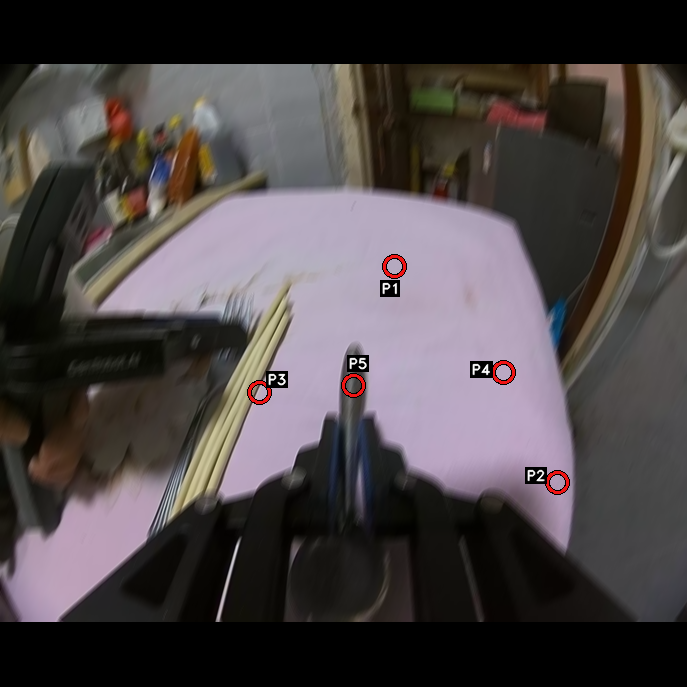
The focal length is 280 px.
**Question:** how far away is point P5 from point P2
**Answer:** They're about 11.5 cm apart.

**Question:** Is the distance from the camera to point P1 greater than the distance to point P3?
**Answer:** yes

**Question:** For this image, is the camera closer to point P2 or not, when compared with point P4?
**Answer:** yes

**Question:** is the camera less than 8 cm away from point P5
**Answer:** no

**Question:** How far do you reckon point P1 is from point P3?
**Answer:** roughly 14.3 cm

